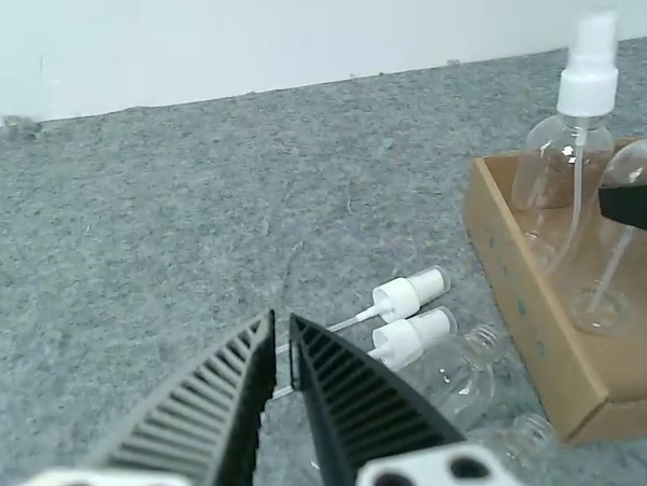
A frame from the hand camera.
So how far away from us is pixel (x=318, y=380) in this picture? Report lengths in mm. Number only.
104

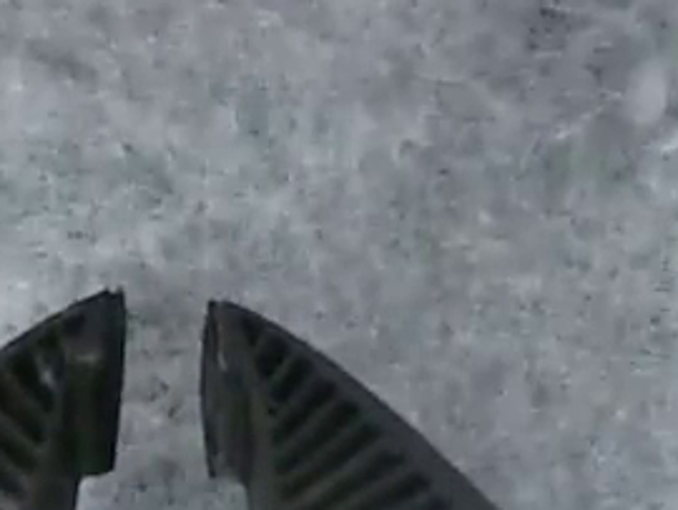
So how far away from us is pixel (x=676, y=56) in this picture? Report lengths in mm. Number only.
161

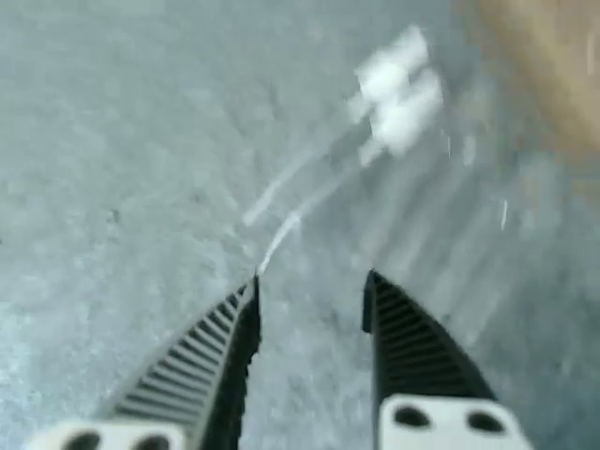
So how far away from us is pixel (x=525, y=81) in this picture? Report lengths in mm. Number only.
211

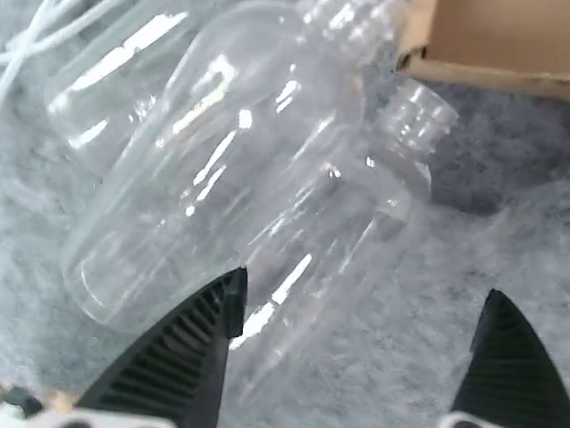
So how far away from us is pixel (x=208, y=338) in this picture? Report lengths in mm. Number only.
104

